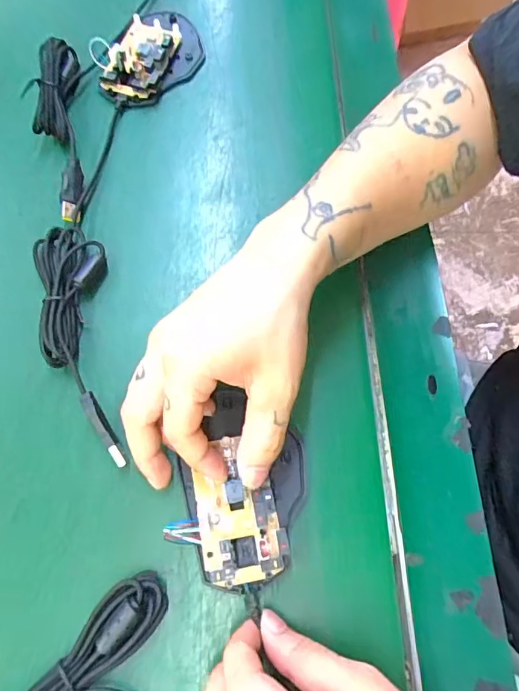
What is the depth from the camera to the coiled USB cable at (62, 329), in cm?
30.1
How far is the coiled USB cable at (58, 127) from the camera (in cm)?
35.8
